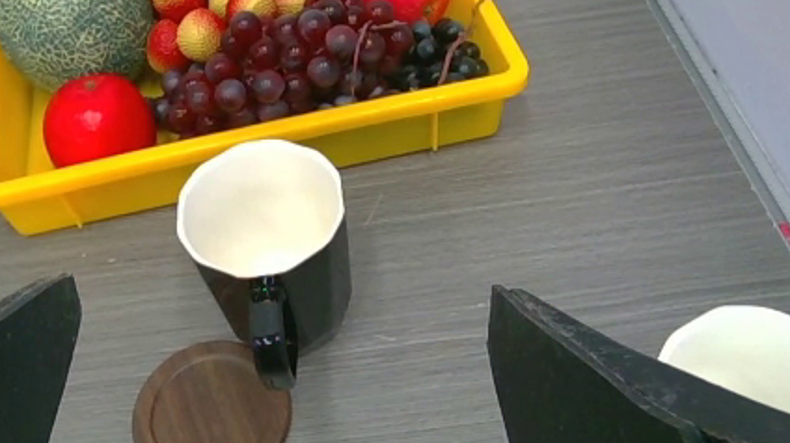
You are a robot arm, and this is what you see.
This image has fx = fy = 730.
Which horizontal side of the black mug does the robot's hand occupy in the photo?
Right.

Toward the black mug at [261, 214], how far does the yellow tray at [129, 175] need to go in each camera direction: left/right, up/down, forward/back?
8.7 cm right, then 2.4 cm down, then 8.0 cm back.

